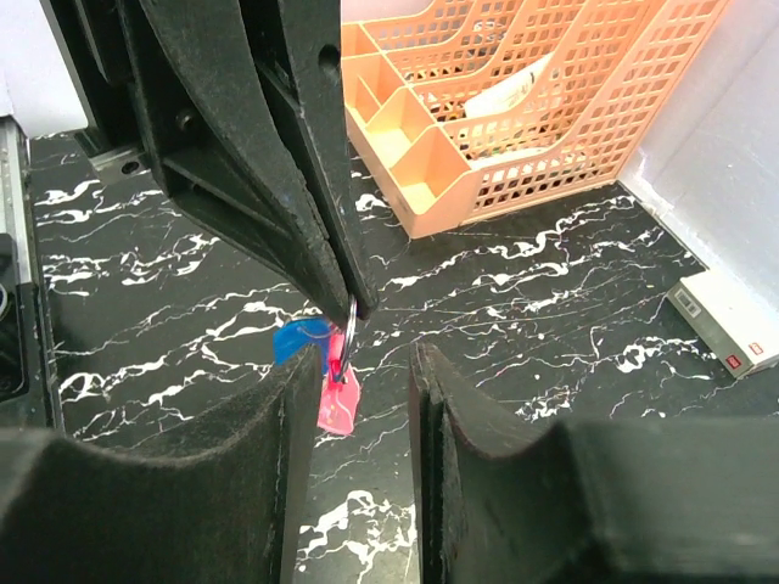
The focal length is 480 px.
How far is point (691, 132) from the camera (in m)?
0.583
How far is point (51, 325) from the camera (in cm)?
45.5
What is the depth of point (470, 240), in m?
0.570
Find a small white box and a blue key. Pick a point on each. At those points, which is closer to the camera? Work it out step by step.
Small white box: pixel (737, 329), depth: about 49.2 cm
Blue key: pixel (298, 333), depth: about 16.4 cm
Comparison: 16.4 < 49.2
Closer: blue key
